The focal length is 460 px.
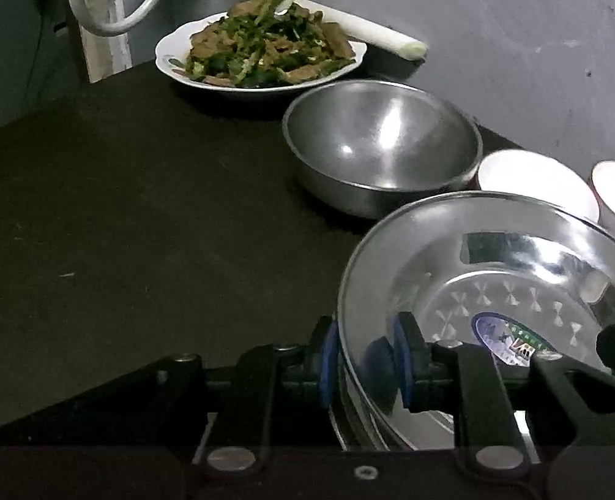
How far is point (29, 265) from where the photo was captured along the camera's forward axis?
0.817 ft

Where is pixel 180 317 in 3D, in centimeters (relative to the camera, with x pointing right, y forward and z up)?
(-6.7, 23.2, -3.6)

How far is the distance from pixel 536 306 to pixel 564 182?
134mm

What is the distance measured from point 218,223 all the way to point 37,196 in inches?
5.70

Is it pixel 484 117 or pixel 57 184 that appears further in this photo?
pixel 484 117

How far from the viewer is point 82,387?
0.200 metres

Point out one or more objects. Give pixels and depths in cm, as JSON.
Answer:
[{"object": "leek", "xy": [380, 34], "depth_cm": 37.8}, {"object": "steel bowl", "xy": [383, 147], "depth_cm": 30.5}, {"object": "steel plate", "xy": [508, 285], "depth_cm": 18.8}, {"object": "dark table", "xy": [117, 223], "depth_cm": 27.5}]

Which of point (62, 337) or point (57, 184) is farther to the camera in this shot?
point (57, 184)

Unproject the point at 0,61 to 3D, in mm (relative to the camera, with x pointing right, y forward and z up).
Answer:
(-668, 749, 372)

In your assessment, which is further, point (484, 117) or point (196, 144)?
point (484, 117)

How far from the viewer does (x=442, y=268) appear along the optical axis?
0.188m

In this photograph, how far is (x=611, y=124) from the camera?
0.283 meters

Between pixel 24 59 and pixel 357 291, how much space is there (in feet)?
3.231

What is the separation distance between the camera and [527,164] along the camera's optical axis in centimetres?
28.2

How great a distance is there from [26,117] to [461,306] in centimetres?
40.1

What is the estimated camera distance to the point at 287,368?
0.328 feet

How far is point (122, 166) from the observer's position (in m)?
0.314

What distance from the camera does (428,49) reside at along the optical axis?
1.219 feet
